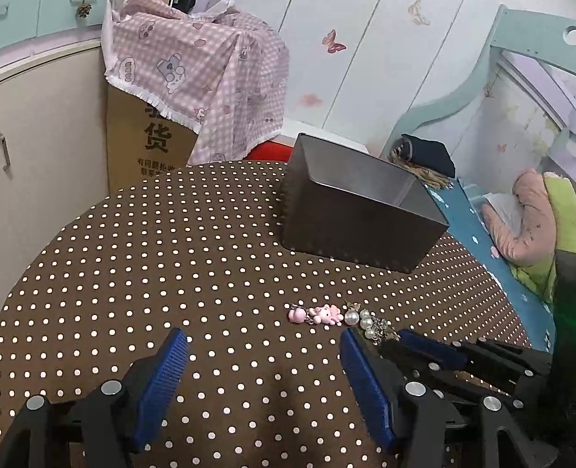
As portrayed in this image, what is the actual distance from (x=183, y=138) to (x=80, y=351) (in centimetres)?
85.3

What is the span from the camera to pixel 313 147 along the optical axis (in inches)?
10.84

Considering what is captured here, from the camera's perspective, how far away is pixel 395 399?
70mm

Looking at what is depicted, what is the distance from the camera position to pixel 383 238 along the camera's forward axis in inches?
9.32

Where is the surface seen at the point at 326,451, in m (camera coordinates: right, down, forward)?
(0.025, 0.124, 0.128)

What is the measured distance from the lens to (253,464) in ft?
0.37

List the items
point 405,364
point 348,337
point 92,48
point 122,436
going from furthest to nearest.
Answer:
1. point 92,48
2. point 405,364
3. point 348,337
4. point 122,436

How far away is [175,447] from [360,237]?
0.671 feet

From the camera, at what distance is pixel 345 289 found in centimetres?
22.9

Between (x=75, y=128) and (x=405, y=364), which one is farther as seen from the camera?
(x=75, y=128)

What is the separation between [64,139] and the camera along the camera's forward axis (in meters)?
0.63

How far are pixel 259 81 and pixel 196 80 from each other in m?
0.29

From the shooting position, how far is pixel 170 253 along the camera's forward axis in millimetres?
198

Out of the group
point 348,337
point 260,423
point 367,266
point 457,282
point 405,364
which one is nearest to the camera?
point 348,337

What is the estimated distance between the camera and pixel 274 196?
29.3 centimetres

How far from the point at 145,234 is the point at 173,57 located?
0.71 metres

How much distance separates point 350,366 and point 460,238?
1.21 metres

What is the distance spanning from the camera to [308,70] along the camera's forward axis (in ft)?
4.35

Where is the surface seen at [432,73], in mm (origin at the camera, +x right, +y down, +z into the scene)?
(808, -898, 1236)

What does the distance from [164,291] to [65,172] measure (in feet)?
2.77

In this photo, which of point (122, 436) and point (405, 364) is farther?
point (405, 364)

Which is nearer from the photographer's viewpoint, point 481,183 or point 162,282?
point 162,282

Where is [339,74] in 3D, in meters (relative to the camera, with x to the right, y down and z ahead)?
(0.287, -0.850, 1.329)
